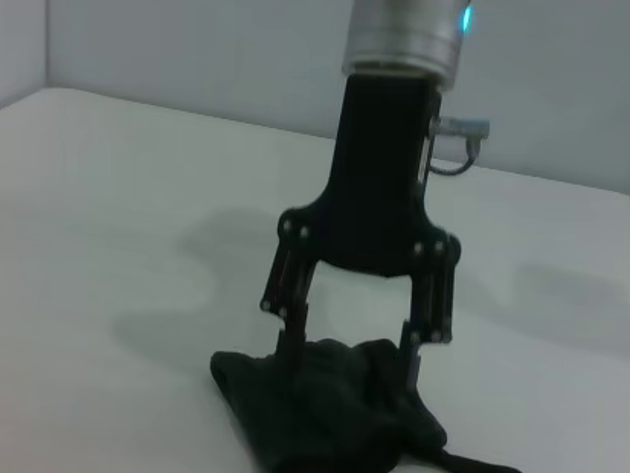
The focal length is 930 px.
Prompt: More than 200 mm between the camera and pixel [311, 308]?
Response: yes

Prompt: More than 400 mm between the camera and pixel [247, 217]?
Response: yes

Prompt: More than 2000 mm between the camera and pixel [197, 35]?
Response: no

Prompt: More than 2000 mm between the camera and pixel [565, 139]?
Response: no

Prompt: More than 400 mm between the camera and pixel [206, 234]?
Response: yes

